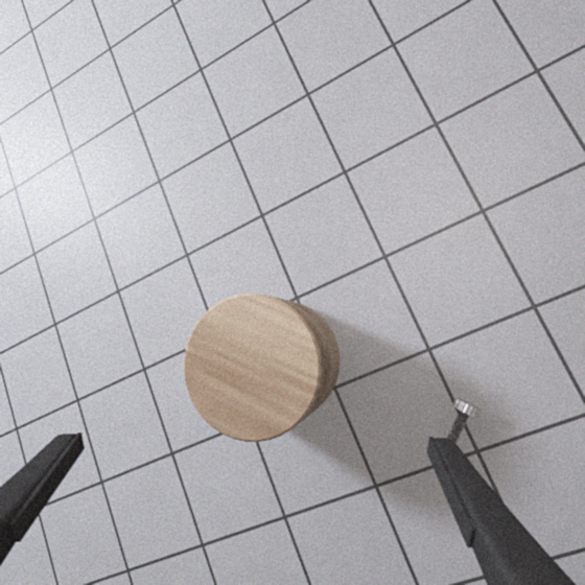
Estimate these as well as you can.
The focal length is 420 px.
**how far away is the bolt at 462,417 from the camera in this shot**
155 millimetres

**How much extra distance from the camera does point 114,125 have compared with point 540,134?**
57 millimetres

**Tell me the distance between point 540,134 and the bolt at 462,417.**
112 millimetres

